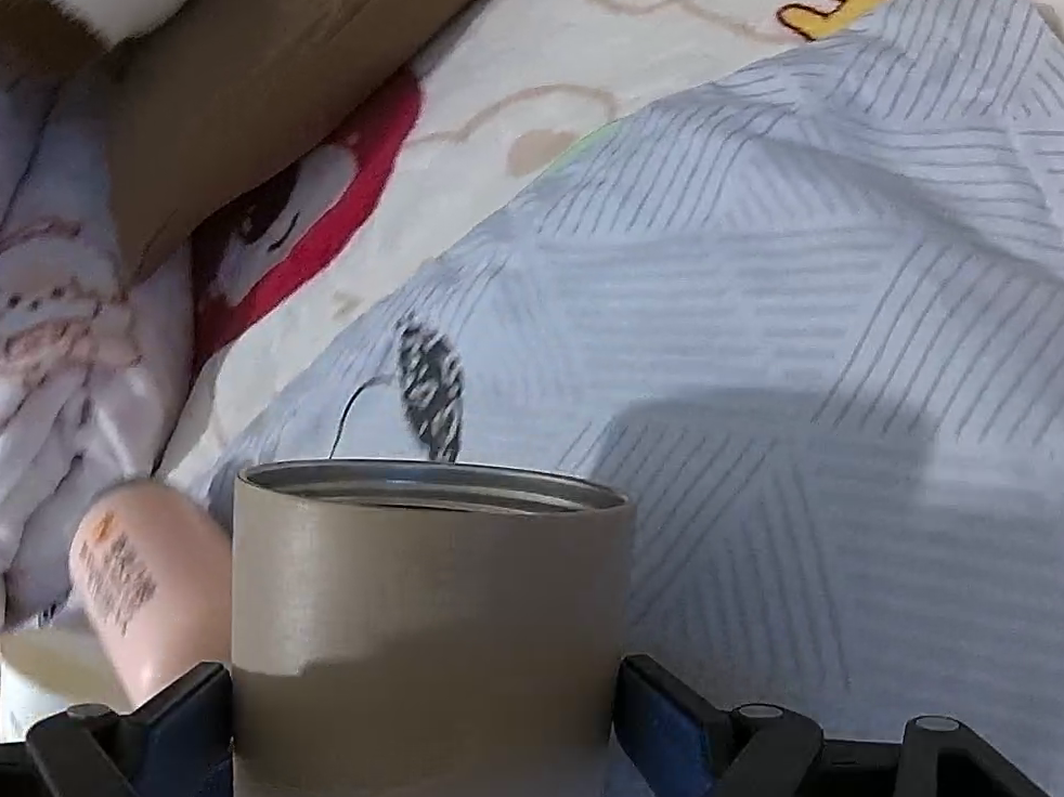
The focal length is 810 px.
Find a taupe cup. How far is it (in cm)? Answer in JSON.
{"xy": [429, 623], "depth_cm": 10.3}
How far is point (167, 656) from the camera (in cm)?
22.2
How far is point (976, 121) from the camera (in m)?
0.153
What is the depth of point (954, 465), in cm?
13.5
